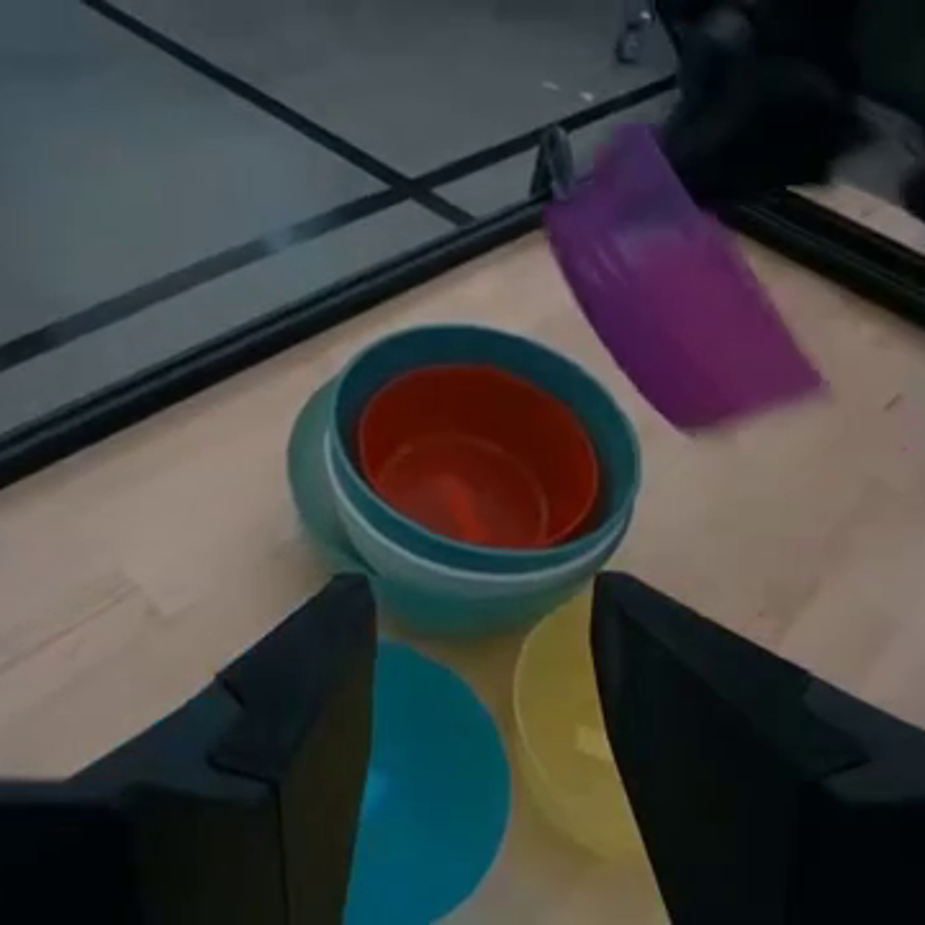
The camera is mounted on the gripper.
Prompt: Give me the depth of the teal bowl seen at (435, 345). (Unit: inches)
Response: Roughly 17.0 in.

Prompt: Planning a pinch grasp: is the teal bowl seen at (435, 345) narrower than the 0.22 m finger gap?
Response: Yep.

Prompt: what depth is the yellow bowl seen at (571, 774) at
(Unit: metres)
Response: Roughly 0.378 m.

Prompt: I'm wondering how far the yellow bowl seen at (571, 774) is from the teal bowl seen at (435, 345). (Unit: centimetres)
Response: Roughly 21.9 cm.

